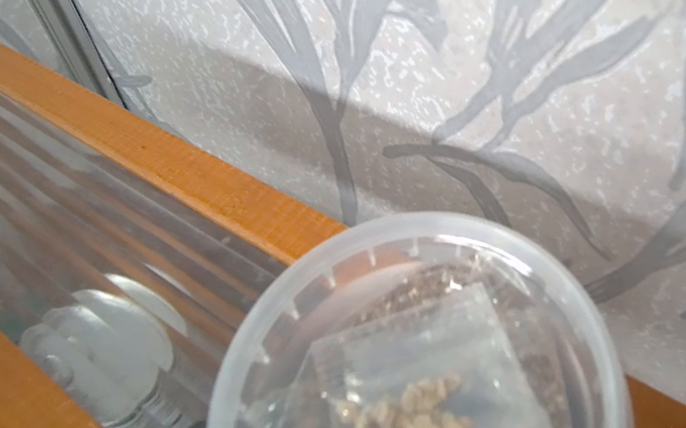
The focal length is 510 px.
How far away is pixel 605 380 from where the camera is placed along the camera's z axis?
7.8 cm

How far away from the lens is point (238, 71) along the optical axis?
0.550 m

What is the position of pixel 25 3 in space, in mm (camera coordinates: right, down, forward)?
(-349, -229, 667)

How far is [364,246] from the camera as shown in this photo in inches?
3.99

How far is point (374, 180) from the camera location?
0.511 metres

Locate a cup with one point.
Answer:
[418,323]

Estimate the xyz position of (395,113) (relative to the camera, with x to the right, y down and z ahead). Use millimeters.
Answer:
(46, -79, 433)

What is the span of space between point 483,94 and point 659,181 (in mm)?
135

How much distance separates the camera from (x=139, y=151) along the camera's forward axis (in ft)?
0.806

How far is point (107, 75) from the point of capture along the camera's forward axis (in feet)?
2.438

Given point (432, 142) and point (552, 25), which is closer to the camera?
point (552, 25)

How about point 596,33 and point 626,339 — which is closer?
point 596,33

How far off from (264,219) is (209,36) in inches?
15.30

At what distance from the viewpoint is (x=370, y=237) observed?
101mm

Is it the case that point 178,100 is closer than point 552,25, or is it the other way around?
point 552,25

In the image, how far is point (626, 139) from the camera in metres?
0.299

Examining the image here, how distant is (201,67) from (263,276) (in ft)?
1.454

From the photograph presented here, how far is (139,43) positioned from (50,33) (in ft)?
0.393
